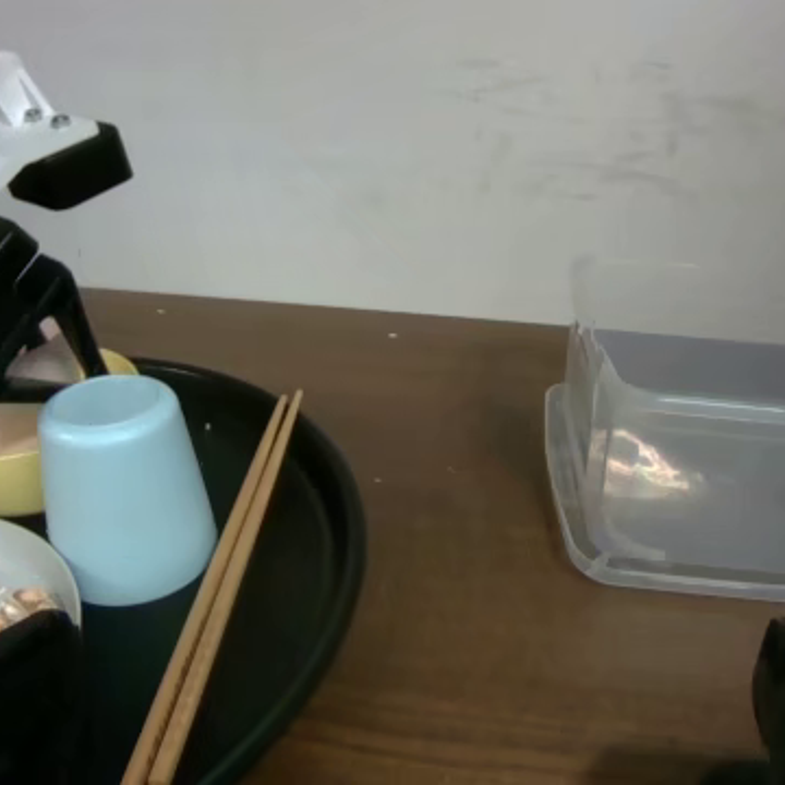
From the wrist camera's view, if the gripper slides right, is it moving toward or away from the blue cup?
away from
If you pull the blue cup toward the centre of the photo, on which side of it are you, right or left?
right
